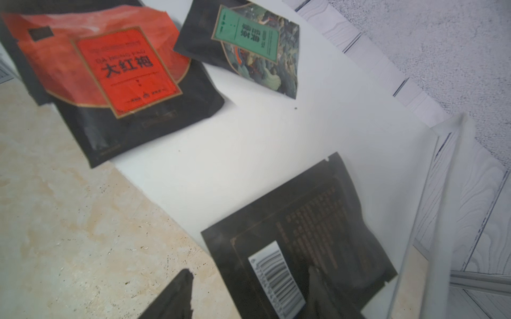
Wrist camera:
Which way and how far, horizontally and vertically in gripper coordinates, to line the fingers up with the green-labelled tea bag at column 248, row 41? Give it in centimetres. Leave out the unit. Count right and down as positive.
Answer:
(-0.4, -10.8)
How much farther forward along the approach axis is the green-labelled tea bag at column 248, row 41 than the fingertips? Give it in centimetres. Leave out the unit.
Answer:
9.9
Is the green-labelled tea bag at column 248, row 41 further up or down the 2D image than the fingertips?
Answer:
up
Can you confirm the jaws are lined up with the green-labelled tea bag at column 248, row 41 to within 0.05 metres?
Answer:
no
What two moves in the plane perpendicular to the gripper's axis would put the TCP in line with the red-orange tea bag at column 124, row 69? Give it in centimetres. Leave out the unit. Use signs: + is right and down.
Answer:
(-7.6, -9.0)
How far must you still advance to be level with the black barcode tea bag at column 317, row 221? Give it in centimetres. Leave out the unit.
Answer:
2.0
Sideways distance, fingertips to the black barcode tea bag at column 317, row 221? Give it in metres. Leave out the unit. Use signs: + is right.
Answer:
0.038
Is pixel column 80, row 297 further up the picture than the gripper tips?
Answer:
no
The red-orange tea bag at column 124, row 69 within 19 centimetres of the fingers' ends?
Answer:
yes
